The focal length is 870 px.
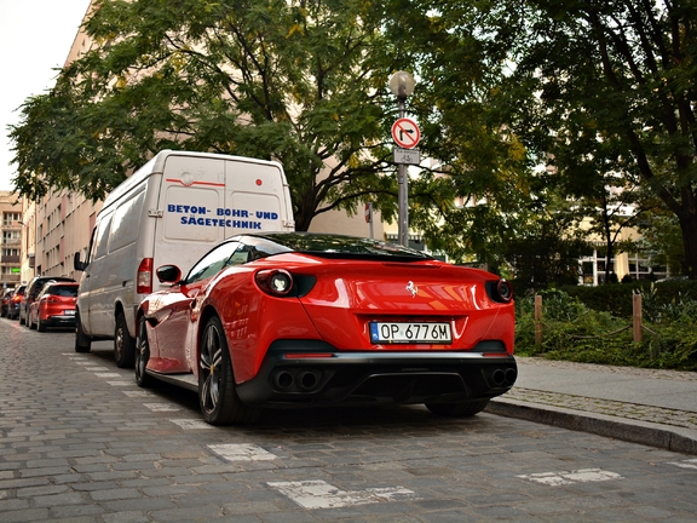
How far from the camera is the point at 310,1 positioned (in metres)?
23.4

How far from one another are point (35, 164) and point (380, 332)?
1967cm

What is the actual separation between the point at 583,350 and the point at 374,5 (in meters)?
11.9

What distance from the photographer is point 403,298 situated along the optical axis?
18.8ft

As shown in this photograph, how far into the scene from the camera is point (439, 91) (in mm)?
19030

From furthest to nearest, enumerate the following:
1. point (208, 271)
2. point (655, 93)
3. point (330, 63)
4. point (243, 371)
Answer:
point (330, 63)
point (655, 93)
point (208, 271)
point (243, 371)

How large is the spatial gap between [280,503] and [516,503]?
1.11 metres

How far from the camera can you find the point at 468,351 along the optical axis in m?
5.94

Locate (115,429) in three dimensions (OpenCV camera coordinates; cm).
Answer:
(-169, 121, 628)

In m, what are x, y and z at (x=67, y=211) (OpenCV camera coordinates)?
(-20.40, -3.64, 62.78)

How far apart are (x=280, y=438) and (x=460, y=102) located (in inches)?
598

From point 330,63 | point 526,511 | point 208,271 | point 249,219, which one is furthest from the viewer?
point 330,63

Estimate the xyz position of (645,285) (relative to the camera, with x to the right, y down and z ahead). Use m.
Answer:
(5.46, 0.43, 16.08)

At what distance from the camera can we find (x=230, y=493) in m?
4.23

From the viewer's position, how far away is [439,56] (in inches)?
757

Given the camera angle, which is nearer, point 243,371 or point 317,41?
point 243,371

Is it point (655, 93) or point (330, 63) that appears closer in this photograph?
point (655, 93)

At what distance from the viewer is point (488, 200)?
24526mm

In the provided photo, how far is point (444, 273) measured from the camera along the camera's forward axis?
236 inches

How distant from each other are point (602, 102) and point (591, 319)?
5.73 m

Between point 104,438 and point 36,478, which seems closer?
point 36,478

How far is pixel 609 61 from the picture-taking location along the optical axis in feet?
62.4

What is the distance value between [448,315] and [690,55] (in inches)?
450
